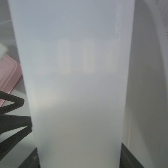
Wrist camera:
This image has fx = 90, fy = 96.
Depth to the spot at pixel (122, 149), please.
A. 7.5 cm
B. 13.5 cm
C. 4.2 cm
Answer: A
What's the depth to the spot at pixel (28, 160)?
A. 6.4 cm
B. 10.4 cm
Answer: A
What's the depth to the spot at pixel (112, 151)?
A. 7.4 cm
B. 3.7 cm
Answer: A
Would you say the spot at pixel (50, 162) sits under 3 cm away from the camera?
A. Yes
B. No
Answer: B
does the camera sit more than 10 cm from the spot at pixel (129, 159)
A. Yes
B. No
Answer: B
